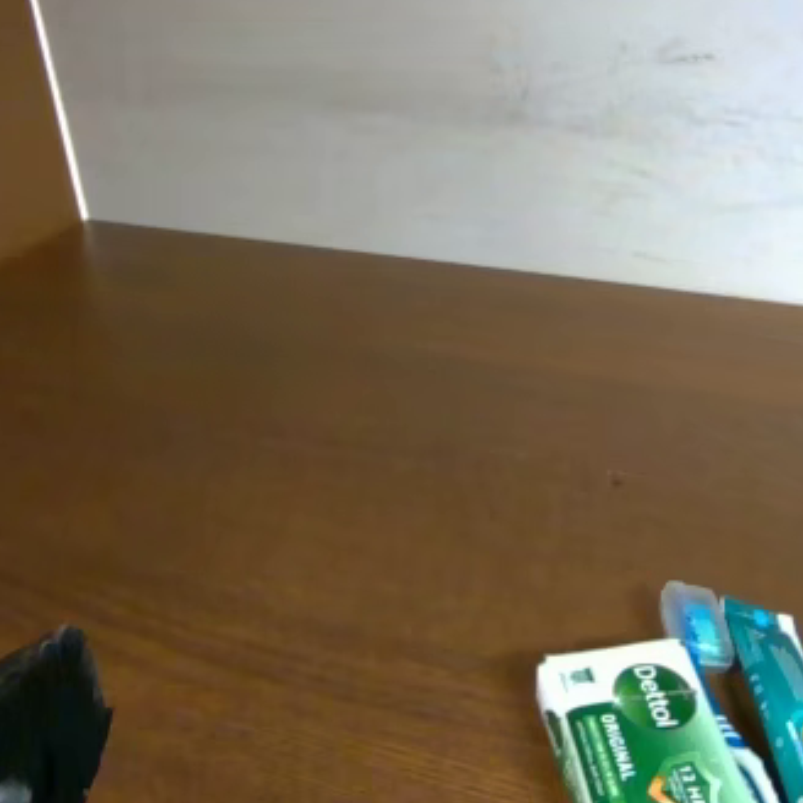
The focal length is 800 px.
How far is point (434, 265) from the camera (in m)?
0.666
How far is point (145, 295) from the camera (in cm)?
61.2
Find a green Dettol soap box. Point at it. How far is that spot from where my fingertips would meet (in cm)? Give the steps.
Where the fingertips would meet: pixel (484, 667), depth: about 9.5 cm
Green Dettol soap box: pixel (645, 760), depth: about 24.4 cm
Forward = object depth - fingertip depth = 24.4 - 9.5 = 14.9 cm
Right of the fingertips: about 4.8 cm
Down from the fingertips: about 8.2 cm
Straight-line distance = sqrt(forward^2 + right^2 + down^2) = sqrt(14.9^2 + 4.8^2 + 8.2^2) = 17.7 cm
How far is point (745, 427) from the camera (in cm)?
45.6
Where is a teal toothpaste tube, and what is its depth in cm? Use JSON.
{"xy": [774, 667], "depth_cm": 29.1}
